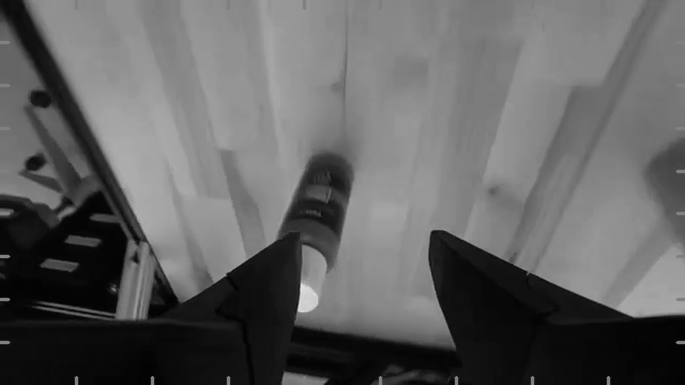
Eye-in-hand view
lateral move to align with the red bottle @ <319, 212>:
left 2 cm
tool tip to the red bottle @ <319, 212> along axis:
8 cm
